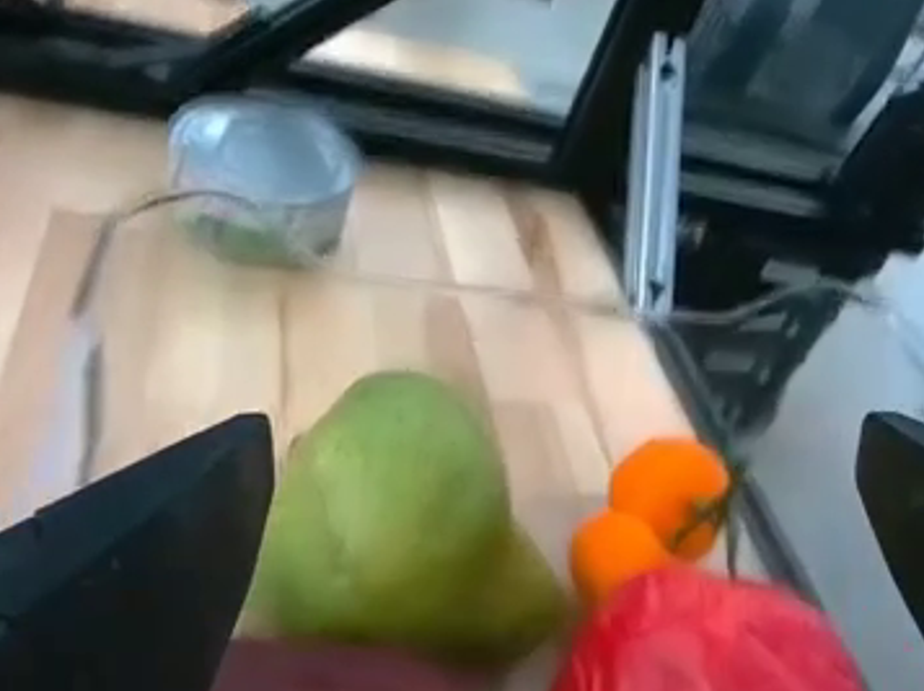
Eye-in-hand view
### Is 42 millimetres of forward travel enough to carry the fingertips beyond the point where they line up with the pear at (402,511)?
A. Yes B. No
B

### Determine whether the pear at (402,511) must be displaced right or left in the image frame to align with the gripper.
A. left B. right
B

